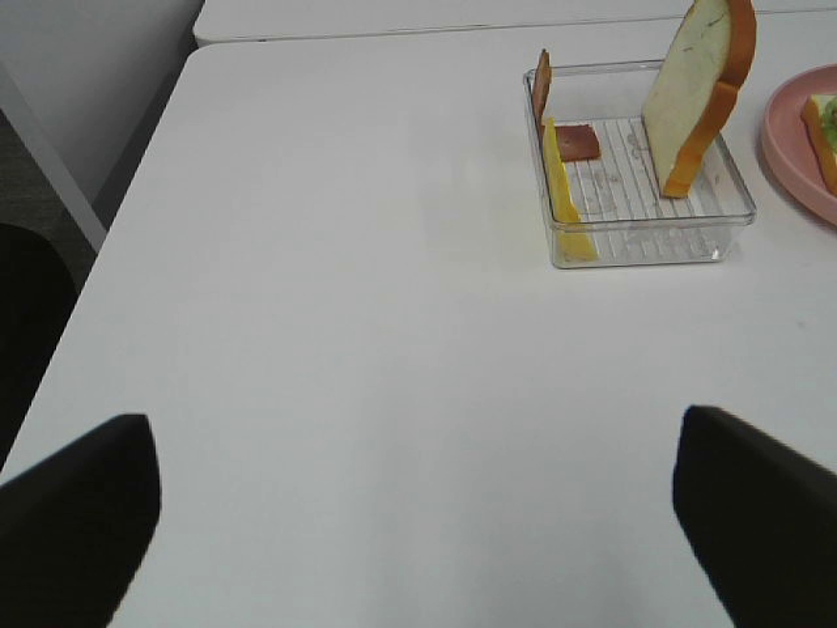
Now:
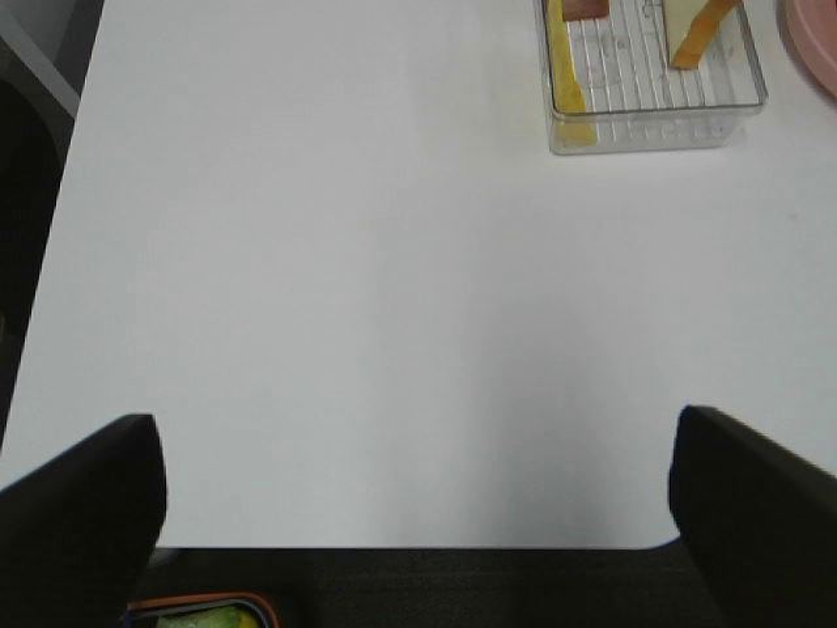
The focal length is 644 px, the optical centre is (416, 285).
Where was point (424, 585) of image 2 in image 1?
out of view
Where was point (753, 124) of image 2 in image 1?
[747, 241]
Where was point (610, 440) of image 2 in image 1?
[633, 549]
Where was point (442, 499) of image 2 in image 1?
[446, 615]
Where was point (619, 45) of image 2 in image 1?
[612, 179]
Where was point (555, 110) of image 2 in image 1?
[554, 221]
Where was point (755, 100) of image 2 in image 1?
[744, 211]
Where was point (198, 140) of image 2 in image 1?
[216, 256]
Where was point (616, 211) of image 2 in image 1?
[621, 318]
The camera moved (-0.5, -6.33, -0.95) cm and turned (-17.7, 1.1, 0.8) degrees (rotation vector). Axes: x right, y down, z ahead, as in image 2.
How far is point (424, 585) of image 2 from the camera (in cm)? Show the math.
Match in image 1: out of view, so can't triangulate
Depth ≈ 39.9 cm
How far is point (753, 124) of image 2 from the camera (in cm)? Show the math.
Match in image 1: (747, 241)
Lens distortion: small
Corrected for the turn = (747, 241) rotated by (17.7, -1.1, -0.8) degrees = (753, 26)
Shift in y = 26 - 124 = -98 px
Pixels from centre = 26 - 285 = -259 px
Depth = (focal length · move down - pixels from centre · move ahead) / shift = (644 · (-6.33) - (-259) · (-0.95)) / (-98) = (-4076.52 - 246.05) / (-98) = -4322.57 / (-98) = 44.1 cm
